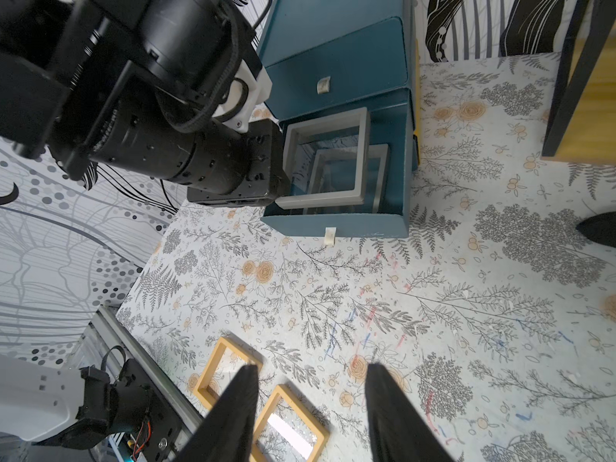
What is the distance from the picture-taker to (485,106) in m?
0.41

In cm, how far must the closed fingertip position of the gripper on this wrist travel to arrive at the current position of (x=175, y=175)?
16.8

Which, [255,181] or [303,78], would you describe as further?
[303,78]

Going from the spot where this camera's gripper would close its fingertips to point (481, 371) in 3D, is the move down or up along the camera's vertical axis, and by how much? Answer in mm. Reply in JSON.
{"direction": "down", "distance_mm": 98}

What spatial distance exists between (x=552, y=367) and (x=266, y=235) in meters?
0.44

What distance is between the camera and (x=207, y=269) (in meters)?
0.55

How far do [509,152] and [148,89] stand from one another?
443mm

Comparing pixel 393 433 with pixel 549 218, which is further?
pixel 549 218

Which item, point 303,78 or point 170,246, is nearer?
point 303,78

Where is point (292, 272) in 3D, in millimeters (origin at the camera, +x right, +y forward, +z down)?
(-26, 454, 67)

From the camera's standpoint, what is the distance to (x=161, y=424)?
1.425 feet

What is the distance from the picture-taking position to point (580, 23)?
0.38 meters

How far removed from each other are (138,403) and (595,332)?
632 millimetres

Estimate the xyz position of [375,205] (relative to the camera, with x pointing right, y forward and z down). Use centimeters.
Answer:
(9.1, 34.6, -3.3)

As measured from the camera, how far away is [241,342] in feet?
1.46

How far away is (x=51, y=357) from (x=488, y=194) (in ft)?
3.15

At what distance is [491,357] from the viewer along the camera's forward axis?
29.1cm

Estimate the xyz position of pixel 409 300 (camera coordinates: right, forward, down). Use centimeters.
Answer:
(13.9, 35.1, 8.9)

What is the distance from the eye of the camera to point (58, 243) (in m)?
0.58

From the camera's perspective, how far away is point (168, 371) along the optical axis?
19.17 inches

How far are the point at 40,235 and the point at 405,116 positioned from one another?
29.35 inches

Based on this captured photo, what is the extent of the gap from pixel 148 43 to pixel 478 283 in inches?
15.28

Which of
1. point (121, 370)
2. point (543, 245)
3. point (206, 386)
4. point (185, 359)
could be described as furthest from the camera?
point (121, 370)

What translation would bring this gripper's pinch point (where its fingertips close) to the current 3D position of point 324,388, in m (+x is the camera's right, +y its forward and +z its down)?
(0.021, 0.260, 0.151)

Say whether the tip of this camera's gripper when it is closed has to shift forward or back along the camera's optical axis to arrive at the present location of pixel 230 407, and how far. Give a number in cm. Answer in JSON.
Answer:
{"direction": "back", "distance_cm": 2.4}

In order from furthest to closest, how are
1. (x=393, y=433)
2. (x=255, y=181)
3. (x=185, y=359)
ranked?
1. (x=185, y=359)
2. (x=255, y=181)
3. (x=393, y=433)

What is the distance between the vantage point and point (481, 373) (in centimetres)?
28.8
